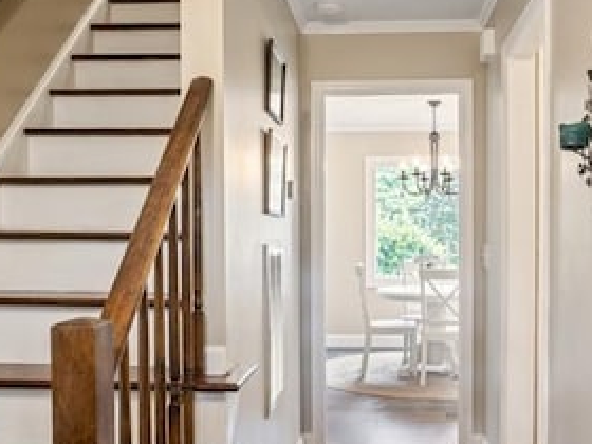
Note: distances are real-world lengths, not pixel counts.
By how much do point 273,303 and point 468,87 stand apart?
1.78 metres

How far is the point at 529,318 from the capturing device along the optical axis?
120 inches

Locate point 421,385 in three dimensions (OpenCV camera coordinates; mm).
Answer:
(1076, 1388, 5594)

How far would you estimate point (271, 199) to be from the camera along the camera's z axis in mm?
2759

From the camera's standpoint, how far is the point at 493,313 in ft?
11.1

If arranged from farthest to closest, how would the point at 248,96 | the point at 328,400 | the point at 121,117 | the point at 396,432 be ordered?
the point at 328,400 → the point at 396,432 → the point at 121,117 → the point at 248,96

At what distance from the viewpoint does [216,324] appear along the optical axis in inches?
76.0

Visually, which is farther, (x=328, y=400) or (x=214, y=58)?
(x=328, y=400)

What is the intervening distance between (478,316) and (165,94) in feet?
6.80

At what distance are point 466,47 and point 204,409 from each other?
269 centimetres

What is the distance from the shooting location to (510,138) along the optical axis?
3063 millimetres

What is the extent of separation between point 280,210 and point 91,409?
6.50ft

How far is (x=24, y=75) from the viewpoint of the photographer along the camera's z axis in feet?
8.84

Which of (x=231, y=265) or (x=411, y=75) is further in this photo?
(x=411, y=75)

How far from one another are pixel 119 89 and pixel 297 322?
1516 millimetres

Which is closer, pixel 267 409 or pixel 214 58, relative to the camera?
pixel 214 58

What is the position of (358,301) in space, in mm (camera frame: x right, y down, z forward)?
(753, 937, 7866)

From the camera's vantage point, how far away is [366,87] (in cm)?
379

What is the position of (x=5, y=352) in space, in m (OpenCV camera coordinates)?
(-0.87, 0.39, 2.08)

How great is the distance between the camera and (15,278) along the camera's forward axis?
7.58 feet

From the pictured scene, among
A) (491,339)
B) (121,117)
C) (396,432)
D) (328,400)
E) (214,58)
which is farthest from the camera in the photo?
(328,400)

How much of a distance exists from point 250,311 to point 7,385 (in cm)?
81

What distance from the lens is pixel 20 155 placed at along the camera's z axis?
8.65 ft
